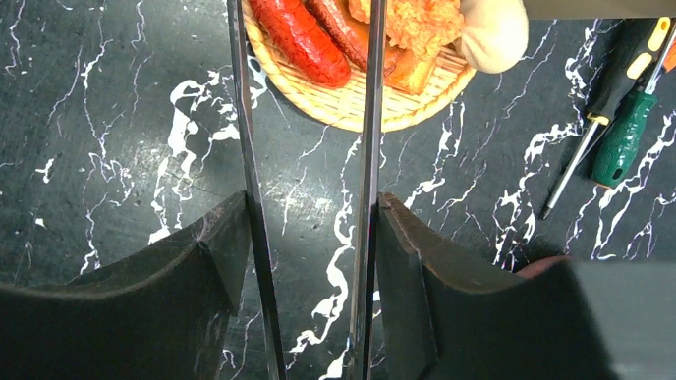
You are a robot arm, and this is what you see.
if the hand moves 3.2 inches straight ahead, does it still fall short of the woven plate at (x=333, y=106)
Yes.
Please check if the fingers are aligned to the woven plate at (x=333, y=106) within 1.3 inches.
No.
